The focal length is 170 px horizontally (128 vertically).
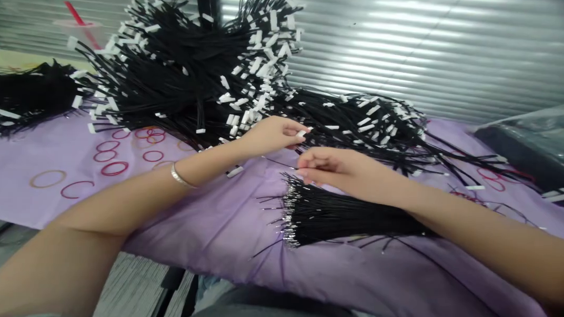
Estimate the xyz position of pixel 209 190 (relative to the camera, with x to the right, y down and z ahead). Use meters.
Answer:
(-0.117, 0.070, 0.253)

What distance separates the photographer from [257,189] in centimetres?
27.7

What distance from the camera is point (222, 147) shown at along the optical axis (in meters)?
0.198

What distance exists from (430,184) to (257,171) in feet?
1.116

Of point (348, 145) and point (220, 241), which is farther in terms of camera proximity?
point (348, 145)

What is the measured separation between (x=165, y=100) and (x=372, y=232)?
472 mm

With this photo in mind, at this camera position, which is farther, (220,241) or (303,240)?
(303,240)

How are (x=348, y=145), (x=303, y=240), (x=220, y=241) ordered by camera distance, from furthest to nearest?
(x=348, y=145)
(x=303, y=240)
(x=220, y=241)

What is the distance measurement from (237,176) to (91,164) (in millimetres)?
259

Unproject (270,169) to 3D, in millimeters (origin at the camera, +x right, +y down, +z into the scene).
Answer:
(-25, 28, 314)

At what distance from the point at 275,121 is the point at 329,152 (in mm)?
95

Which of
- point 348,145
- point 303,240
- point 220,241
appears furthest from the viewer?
point 348,145

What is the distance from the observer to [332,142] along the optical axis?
1.334 ft

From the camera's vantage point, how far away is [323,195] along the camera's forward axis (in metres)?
0.287

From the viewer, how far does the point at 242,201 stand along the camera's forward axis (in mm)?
253

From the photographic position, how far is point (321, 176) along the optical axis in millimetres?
206

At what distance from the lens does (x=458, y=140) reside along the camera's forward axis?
0.520 metres

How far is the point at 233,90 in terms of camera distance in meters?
0.320

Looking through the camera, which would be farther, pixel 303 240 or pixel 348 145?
pixel 348 145

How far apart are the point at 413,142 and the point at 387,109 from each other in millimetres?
121

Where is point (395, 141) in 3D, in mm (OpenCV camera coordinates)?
(269, -56, 459)

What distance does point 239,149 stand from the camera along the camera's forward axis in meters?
0.203

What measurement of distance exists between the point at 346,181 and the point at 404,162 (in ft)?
0.940
